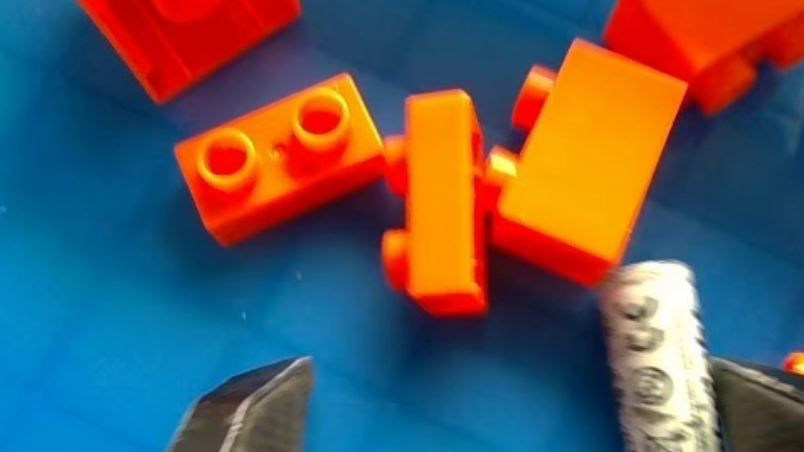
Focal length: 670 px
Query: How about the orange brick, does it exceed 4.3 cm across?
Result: No.
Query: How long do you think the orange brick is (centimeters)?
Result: 3.5 cm.
